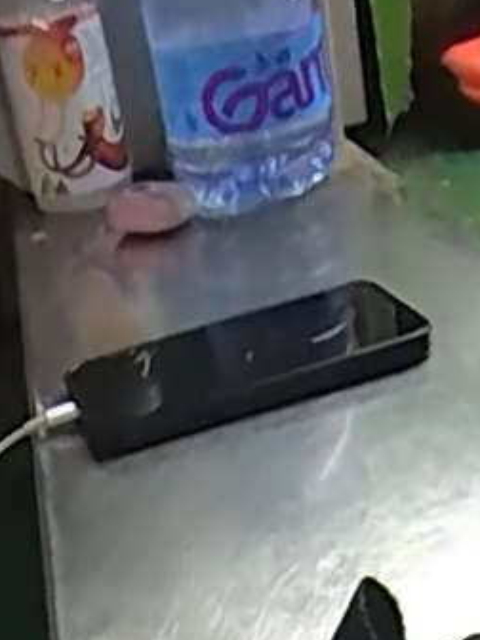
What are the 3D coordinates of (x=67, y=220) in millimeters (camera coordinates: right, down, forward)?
(-110, -64, 745)

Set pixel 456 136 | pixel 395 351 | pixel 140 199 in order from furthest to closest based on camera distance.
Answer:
pixel 456 136 > pixel 140 199 > pixel 395 351

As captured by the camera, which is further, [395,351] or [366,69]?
[366,69]

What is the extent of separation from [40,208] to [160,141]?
0.090 meters

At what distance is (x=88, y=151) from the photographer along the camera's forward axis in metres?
0.744

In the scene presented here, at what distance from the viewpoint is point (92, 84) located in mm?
728

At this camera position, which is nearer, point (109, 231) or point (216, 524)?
point (216, 524)

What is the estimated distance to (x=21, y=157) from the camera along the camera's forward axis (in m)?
0.780

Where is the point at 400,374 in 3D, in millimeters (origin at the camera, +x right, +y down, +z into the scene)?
(65, 22, 482)

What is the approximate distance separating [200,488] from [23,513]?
2.801 ft

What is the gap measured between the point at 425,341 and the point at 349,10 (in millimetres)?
414

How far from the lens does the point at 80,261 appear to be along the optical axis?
2.477 ft

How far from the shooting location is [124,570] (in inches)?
15.07

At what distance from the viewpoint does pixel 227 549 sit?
0.385m

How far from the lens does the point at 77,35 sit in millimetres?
716

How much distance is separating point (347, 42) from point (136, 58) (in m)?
0.178

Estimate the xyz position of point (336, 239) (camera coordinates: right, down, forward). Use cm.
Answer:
(5.7, -4.8, 70.9)

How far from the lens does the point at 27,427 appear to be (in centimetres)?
47.5

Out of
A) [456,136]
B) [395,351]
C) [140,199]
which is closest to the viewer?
[395,351]

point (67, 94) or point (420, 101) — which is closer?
point (67, 94)

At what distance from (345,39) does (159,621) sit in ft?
1.926

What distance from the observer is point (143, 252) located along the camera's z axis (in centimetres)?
69.7

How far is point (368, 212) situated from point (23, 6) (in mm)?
247
